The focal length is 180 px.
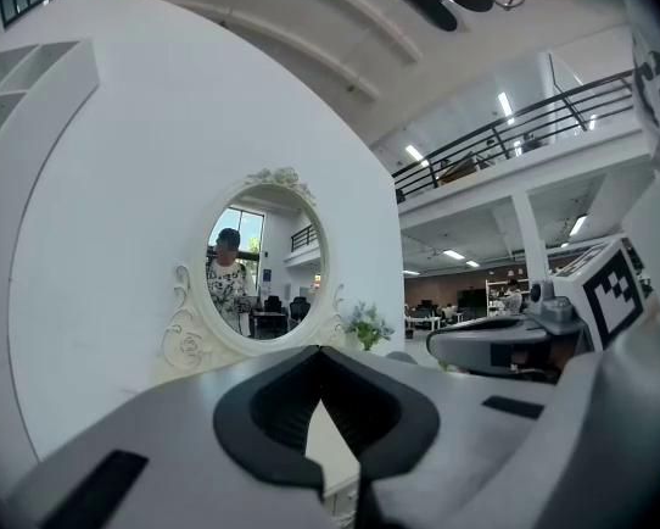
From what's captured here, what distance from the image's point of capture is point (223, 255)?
1.788 ft

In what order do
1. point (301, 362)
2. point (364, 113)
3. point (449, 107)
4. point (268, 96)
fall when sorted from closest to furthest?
point (301, 362)
point (268, 96)
point (449, 107)
point (364, 113)

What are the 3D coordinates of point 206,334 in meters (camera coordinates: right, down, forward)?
(-0.369, 0.214, 0.469)

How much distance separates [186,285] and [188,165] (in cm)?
40.6

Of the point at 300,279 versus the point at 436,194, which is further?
the point at 436,194

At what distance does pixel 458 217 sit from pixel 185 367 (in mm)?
3406

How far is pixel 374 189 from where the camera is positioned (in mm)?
1081

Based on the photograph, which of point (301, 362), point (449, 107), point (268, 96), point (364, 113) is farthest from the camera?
point (364, 113)

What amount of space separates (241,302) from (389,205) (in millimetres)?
1067

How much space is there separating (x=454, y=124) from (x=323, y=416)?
466.7 cm

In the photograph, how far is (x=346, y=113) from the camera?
3.231 m

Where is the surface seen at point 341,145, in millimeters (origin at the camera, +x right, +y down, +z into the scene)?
(71, -671, 926)

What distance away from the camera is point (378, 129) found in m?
3.186

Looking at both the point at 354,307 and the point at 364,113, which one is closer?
the point at 354,307

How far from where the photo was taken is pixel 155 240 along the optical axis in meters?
0.415

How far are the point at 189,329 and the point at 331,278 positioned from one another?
0.548 meters

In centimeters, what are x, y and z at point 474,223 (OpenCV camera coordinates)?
(248.8, -68.3, 268.6)

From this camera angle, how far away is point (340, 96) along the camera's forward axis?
289.9 cm

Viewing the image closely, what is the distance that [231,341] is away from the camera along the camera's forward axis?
0.510 metres

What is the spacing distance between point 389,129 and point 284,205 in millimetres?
3636

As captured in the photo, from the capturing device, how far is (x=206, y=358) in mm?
456

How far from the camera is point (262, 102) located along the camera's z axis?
0.636 meters

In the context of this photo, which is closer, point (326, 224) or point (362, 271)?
point (326, 224)
